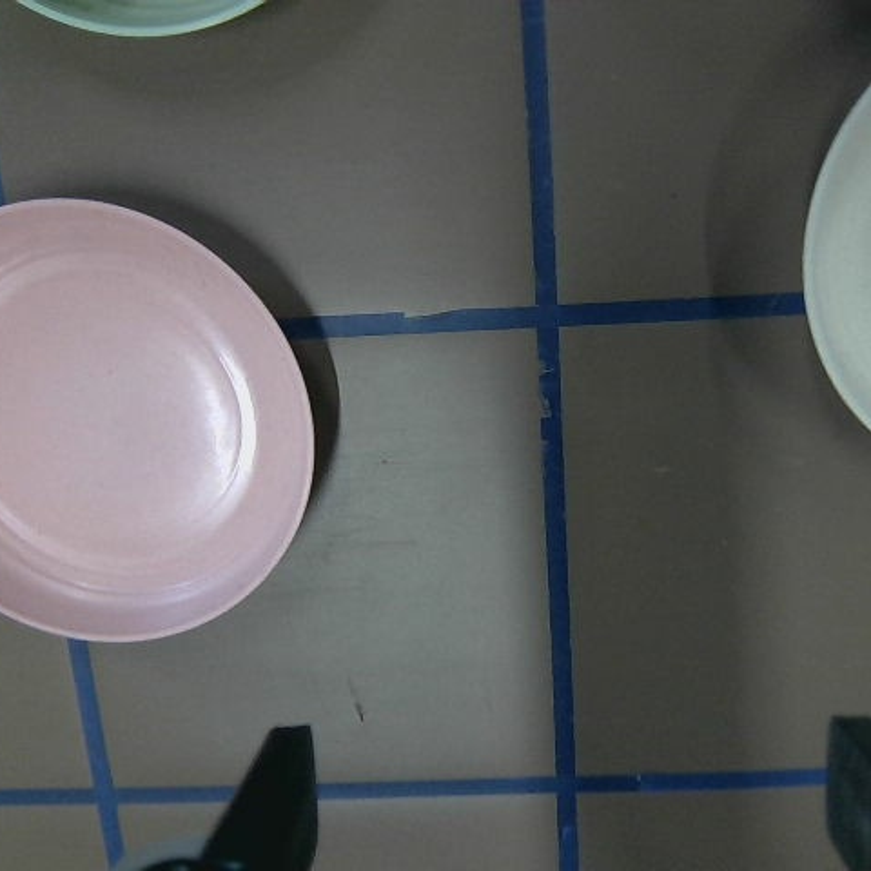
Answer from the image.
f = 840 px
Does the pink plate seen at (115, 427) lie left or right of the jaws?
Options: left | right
left
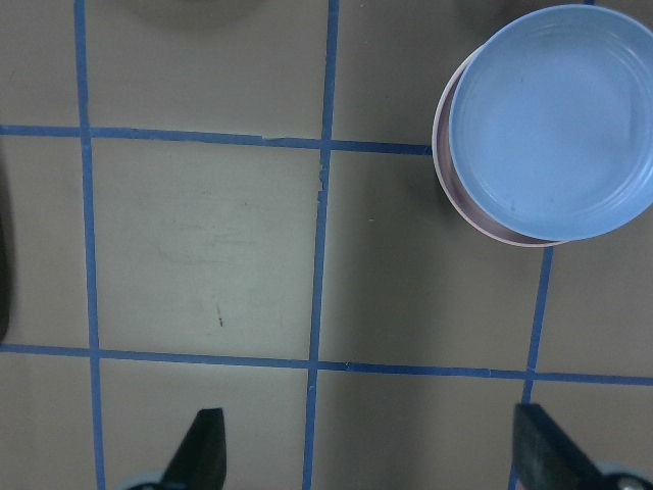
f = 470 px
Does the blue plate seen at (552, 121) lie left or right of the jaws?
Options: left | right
right
